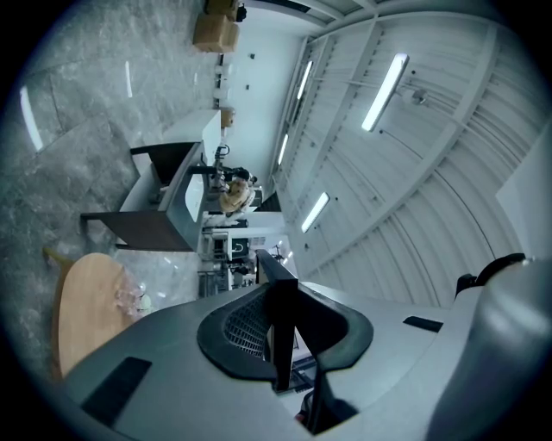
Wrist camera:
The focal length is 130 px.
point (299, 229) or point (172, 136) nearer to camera Point (172, 136).
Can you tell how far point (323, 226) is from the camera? 2.89 m.
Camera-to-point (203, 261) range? 3.08 m.
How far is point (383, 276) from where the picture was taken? 1.46 m.
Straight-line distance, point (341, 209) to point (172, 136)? 2.87 m.
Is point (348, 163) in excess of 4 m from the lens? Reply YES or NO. NO.
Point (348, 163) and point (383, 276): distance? 1.92 m.
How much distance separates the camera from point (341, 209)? 2.33 m.
